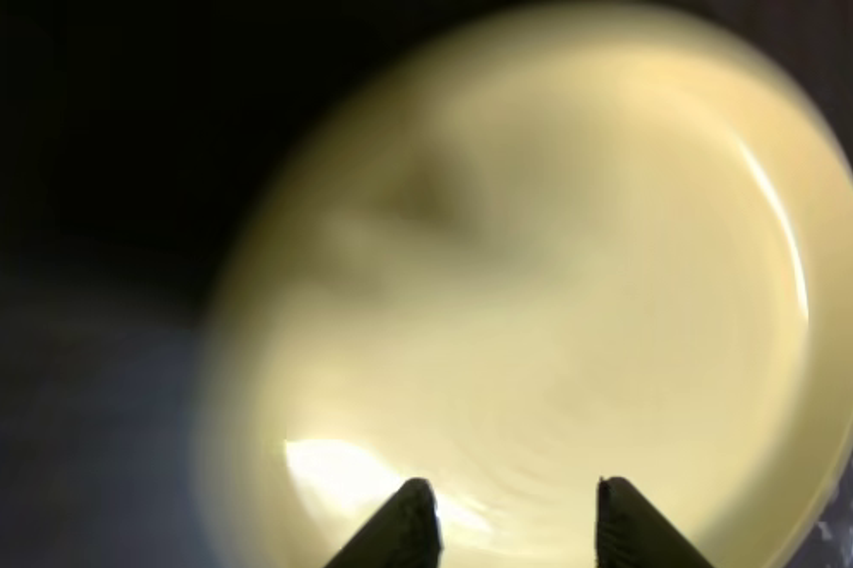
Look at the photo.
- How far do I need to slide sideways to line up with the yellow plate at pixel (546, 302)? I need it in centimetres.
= right by 1.1
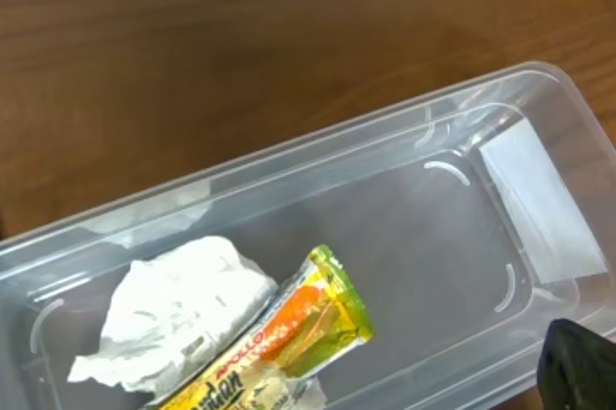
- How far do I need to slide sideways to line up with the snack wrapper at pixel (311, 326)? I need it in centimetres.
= right by 2.8
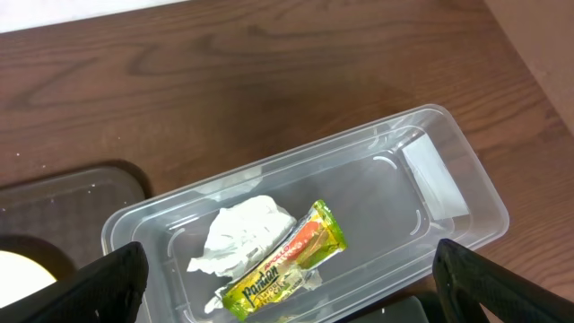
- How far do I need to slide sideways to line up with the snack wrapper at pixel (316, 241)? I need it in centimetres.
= right by 3.0
